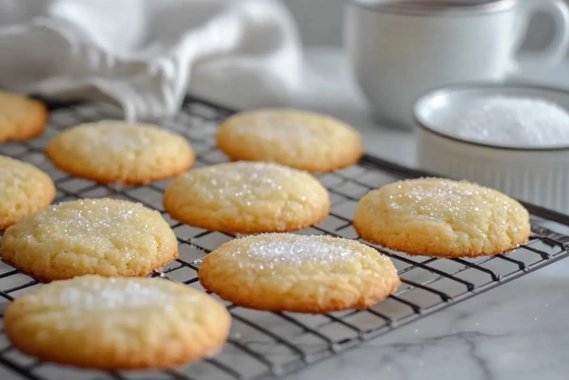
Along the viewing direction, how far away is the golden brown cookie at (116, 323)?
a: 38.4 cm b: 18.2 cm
a
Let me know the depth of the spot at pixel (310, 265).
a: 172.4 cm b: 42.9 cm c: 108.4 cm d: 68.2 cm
b
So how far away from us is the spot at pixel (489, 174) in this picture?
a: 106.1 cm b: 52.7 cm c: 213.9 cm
b
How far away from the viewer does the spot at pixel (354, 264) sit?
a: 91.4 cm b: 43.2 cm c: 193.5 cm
b
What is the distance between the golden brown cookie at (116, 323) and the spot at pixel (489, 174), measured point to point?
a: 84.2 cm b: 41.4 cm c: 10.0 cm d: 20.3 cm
d
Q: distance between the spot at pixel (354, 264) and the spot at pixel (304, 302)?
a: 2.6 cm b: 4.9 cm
a
